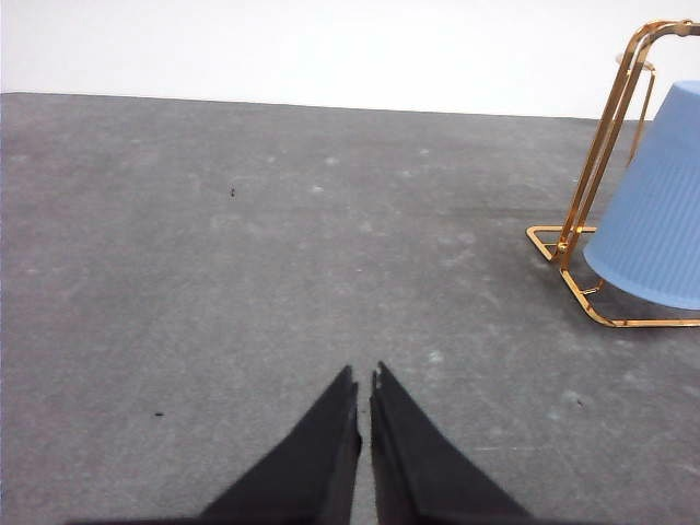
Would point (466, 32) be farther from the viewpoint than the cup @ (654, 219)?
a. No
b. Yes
b
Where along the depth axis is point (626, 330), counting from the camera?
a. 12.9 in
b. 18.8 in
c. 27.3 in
a
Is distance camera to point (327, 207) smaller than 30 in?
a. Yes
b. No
a
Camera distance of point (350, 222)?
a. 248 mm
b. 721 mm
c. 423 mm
c
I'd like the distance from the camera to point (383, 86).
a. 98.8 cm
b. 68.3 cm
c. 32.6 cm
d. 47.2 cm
b
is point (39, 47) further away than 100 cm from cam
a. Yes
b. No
b
